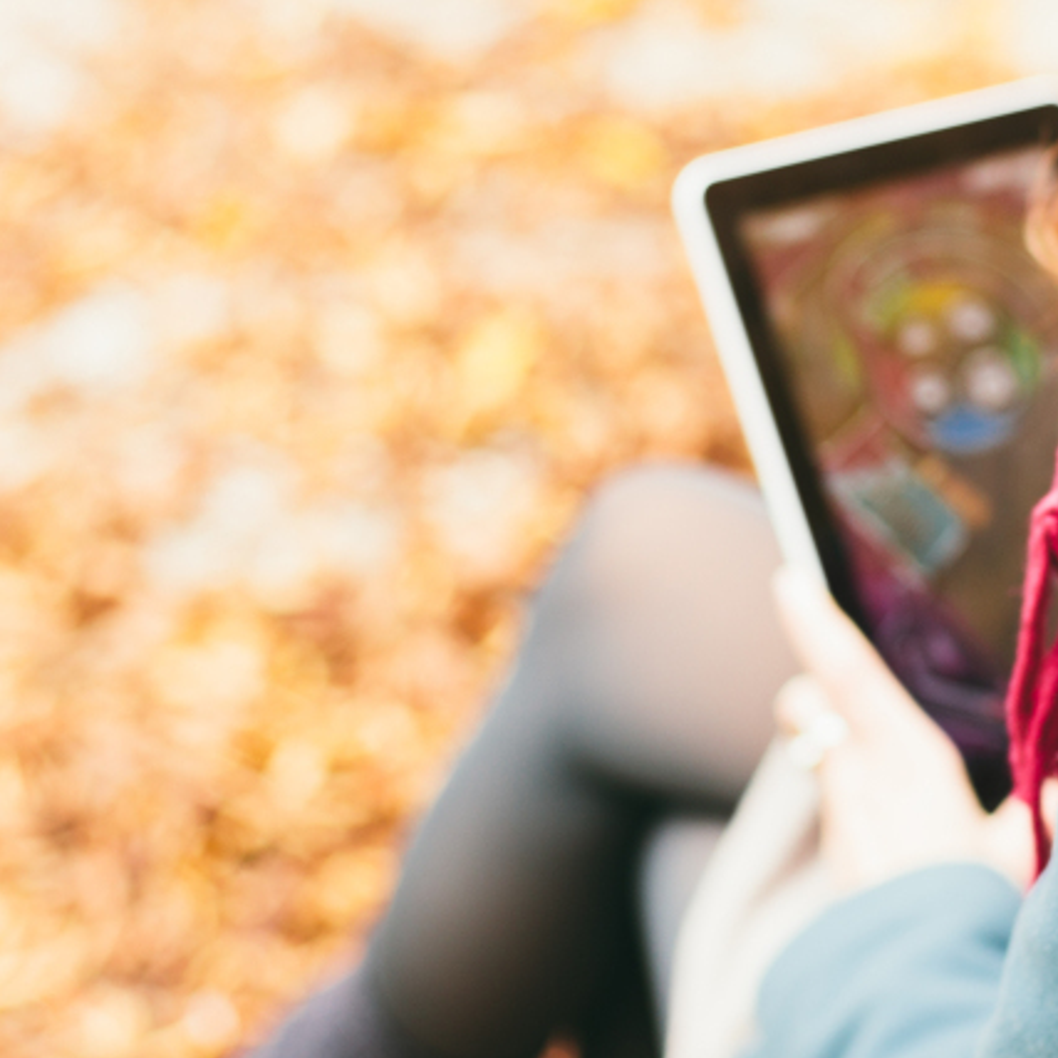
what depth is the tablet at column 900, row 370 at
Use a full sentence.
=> The estimated depth of the tablet at column 900, row 370 from the camera is 60.8 centimetres.
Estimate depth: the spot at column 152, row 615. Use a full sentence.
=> From the lens, the spot at column 152, row 615 is about 85.0 centimetres away.
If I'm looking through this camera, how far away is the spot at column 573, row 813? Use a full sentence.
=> The distance from the camera to the spot at column 573, row 813 comes out to 63.0 centimetres.
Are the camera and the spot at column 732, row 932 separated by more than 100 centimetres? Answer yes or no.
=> no
